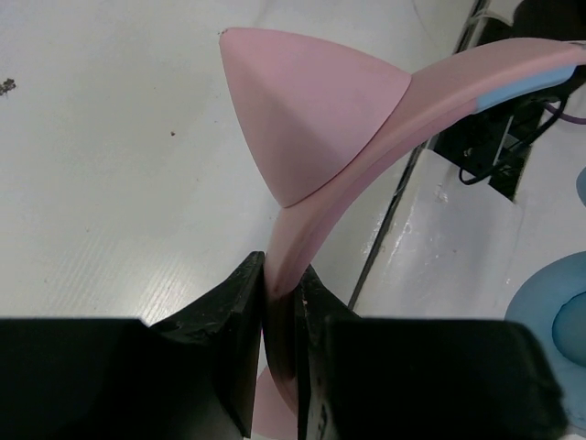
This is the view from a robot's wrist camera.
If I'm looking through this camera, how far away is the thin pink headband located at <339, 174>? Approximately 95 millimetres
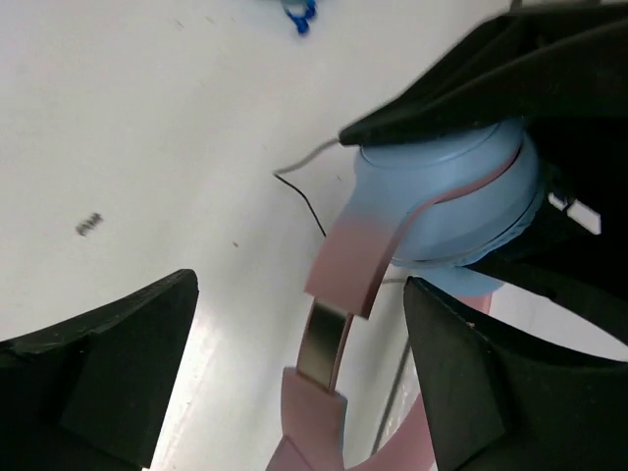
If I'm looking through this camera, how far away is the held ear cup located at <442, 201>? Approximately 137 millimetres
